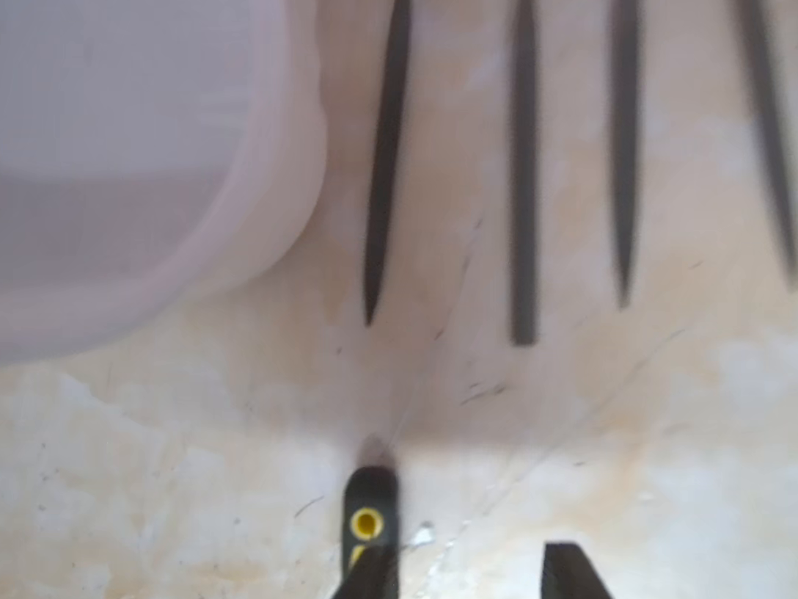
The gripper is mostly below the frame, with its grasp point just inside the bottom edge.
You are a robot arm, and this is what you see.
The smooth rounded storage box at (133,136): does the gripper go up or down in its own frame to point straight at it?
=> up
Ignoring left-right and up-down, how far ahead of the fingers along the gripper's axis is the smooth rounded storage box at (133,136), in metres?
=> 0.089
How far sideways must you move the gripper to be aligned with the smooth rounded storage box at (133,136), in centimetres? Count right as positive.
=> -10.0
